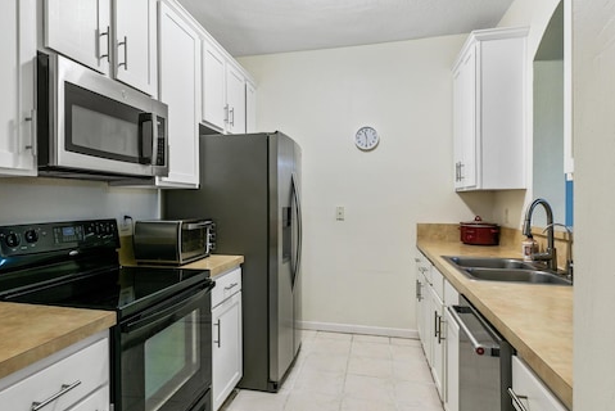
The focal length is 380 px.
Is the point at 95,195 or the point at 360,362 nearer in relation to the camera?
the point at 95,195

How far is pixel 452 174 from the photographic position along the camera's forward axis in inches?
132

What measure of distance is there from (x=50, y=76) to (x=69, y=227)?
0.75m

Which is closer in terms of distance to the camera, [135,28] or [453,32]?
[135,28]

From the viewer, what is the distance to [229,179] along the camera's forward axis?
94.8 inches

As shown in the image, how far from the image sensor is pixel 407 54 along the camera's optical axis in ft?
11.1

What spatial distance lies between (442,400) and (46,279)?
7.06ft

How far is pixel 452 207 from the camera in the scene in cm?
334

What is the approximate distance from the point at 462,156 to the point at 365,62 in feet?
3.99

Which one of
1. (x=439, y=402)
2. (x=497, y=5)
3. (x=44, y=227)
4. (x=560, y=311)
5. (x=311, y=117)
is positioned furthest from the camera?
(x=311, y=117)

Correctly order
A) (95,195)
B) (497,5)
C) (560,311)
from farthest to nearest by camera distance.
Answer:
(497,5) > (95,195) > (560,311)

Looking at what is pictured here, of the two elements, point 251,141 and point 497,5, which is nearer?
point 251,141

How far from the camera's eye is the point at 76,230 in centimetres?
171

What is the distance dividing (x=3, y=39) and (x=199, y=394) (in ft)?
5.33

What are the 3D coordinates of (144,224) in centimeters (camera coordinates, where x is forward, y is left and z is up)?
(207, 93, -10)

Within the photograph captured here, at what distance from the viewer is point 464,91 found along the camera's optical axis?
295 cm

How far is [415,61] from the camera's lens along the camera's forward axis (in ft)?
11.1

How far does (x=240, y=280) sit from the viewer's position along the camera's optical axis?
239 cm

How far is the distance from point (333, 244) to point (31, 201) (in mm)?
2468

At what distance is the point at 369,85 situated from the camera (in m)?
3.45

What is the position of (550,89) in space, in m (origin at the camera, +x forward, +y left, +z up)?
(2.49, -1.50, 0.73)

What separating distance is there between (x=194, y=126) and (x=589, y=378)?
7.23 ft

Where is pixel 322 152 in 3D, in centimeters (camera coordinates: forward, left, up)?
(353, -13, 50)
